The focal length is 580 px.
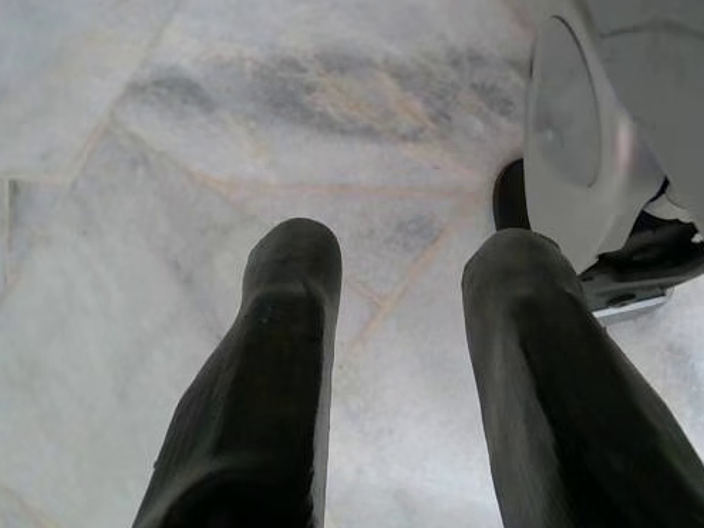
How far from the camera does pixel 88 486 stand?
0.592 meters

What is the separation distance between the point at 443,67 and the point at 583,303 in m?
0.459

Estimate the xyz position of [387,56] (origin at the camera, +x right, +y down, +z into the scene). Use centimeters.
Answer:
(3.2, -18.4, 50.2)

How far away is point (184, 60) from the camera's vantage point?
52.7cm

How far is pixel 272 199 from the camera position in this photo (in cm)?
53.3

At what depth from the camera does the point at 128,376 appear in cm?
57.4

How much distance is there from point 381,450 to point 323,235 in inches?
19.04

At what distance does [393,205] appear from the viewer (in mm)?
518

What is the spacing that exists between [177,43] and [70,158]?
0.152m

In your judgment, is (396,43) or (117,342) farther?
(117,342)

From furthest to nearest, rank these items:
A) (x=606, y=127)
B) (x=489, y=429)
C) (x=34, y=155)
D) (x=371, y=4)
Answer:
(x=34, y=155), (x=371, y=4), (x=606, y=127), (x=489, y=429)

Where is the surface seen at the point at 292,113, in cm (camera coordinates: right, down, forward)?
(-5.4, -13.7, 52.0)

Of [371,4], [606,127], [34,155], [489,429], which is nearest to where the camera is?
[489,429]

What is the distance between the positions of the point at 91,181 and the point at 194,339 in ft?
0.594

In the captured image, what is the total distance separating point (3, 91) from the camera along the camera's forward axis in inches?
21.84

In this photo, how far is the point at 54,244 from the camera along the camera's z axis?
56.7cm

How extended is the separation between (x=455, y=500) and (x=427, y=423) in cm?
7.8

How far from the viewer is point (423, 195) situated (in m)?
0.513

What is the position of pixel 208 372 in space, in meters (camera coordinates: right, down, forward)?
(-0.016, 0.012, 0.067)

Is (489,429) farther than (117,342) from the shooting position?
No

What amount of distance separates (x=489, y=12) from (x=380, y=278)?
9.95 inches

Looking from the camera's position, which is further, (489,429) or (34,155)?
(34,155)

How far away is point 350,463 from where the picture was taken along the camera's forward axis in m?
0.551
